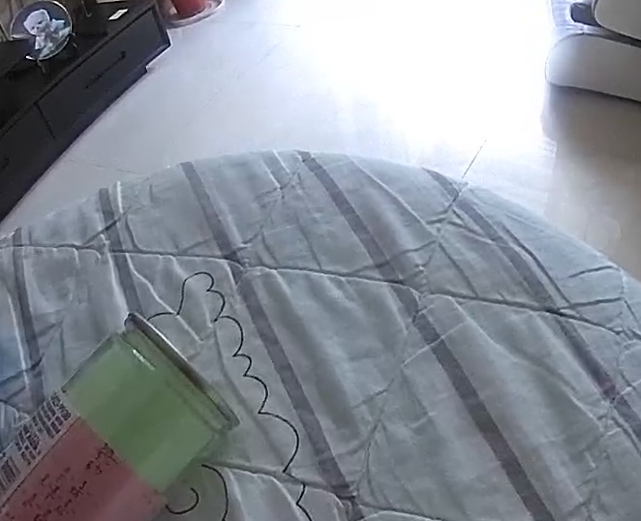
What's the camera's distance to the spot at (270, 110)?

About 162 cm.

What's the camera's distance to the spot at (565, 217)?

About 123 cm.

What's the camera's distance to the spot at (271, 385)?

About 27 cm.

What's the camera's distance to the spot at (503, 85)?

About 157 cm.

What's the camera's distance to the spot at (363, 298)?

About 29 cm.

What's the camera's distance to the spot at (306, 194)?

About 34 cm.

